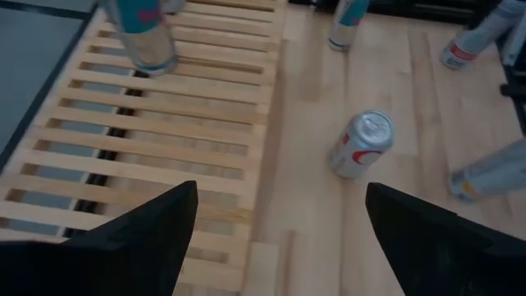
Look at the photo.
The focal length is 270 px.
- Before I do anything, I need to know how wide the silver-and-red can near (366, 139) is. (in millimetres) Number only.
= 59
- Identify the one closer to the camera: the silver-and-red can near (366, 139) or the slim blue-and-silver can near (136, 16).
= slim blue-and-silver can
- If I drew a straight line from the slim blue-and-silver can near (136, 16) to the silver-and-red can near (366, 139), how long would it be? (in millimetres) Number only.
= 290
